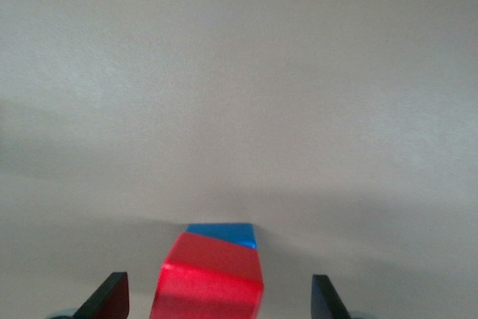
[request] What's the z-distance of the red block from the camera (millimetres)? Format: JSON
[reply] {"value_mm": 145}
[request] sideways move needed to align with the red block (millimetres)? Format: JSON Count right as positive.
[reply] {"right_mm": -5}
